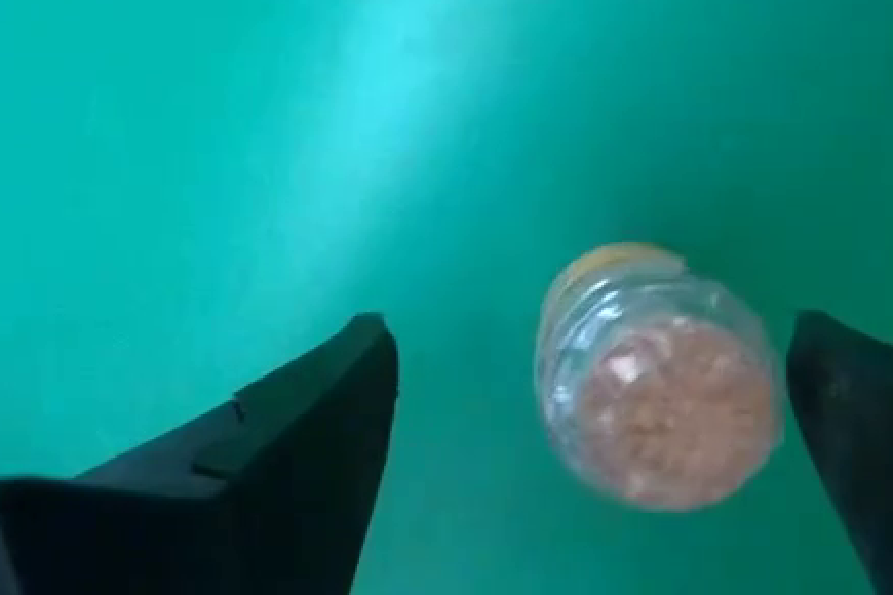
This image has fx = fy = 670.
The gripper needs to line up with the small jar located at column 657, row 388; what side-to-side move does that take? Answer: right by 0.9 cm
